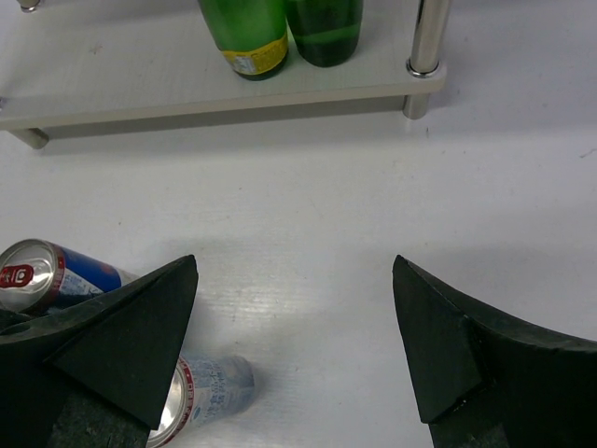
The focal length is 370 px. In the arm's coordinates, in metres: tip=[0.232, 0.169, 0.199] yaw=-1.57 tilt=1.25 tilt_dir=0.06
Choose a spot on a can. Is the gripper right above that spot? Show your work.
Can: at (47, 277)
Where the gripper would land: (340, 320)
Offset right in the image: about -0.176 m
Offset up in the image: about 0.014 m
Image right, in the arm's axes = (cos(yaw), sin(yaw)) = (cos(-1.57), sin(-1.57)) = (0.001, -1.000)
Image up, in the arm's axes = (-sin(yaw), cos(yaw)) = (1.000, 0.001)
Move = offset right * image right + offset up * image up = -0.176 * (0.001, -1.000) + 0.014 * (1.000, 0.001) = (0.014, 0.176) m
New position = tip + move = (0.232, 0.169) + (0.014, 0.176) = (0.246, 0.345) m
Distance to move = sqrt(0.014^2 + 0.176^2) = 0.177 m
Lined up (within 0.02 m)? 0.177 >= 0.02, so no
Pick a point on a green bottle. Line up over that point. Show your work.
Green bottle: at (247, 28)
Where the gripper would land: (340, 320)
Offset right in the image: about -0.058 m
Offset up in the image: about 0.220 m
Image right, in the arm's axes = (cos(yaw), sin(yaw)) = (cos(-1.57), sin(-1.57)) = (0.001, -1.000)
Image up, in the arm's axes = (-sin(yaw), cos(yaw)) = (1.000, 0.001)
Move = offset right * image right + offset up * image up = -0.058 * (0.001, -1.000) + 0.220 * (1.000, 0.001) = (0.220, 0.058) m
New position = tip + move = (0.232, 0.169) + (0.220, 0.058) = (0.452, 0.227) m
Distance to move = sqrt(0.220^2 + 0.058^2) = 0.228 m
Lined up before moving (within 0.02 m)? 0.228 >= 0.02, so no
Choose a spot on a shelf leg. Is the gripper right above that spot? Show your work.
Shelf leg: at (432, 18)
Where the gripper would land: (340, 320)
Offset right in the image: about 0.088 m
Offset up in the image: about 0.209 m
Image right, in the arm's axes = (cos(yaw), sin(yaw)) = (cos(-1.57), sin(-1.57)) = (0.001, -1.000)
Image up, in the arm's axes = (-sin(yaw), cos(yaw)) = (1.000, 0.001)
Move = offset right * image right + offset up * image up = 0.088 * (0.001, -1.000) + 0.209 * (1.000, 0.001) = (0.209, -0.088) m
New position = tip + move = (0.232, 0.169) + (0.209, -0.088) = (0.441, 0.081) m
Distance to move = sqrt(0.209^2 + (-0.088)^2) = 0.227 m
Lined up (within 0.02 m)? 0.227 >= 0.02, so no
